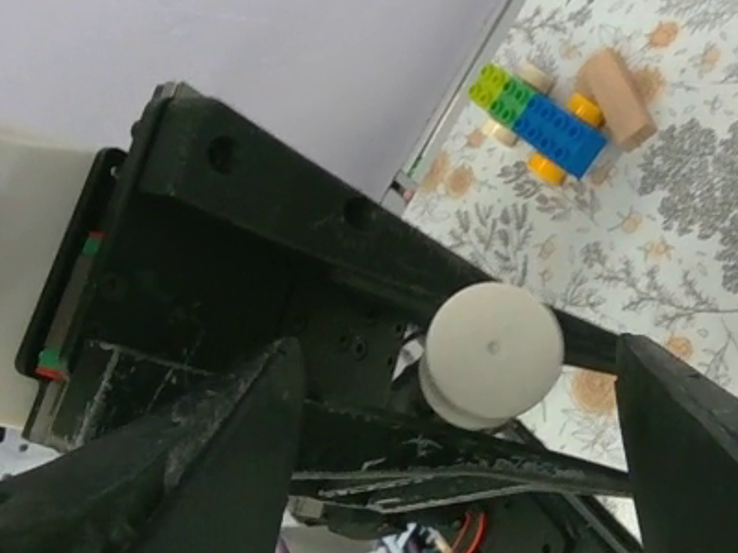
(1) So the gripper opens to 1 cm. Is the white cap @ x=494, y=335 narrow enough for it?
(A) Yes
(B) No
Solution: (B) No
(2) Without touching the camera, which way should the white cap @ x=494, y=335 be moved sideways so that it's centred horizontally in the frame?
(A) right
(B) left
Solution: (B) left
